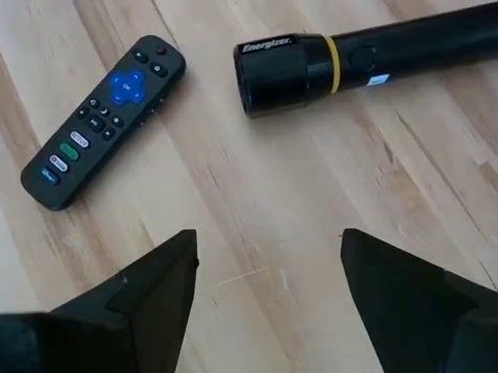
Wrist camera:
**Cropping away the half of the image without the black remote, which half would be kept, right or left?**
left

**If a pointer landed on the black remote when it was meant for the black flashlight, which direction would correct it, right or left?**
right

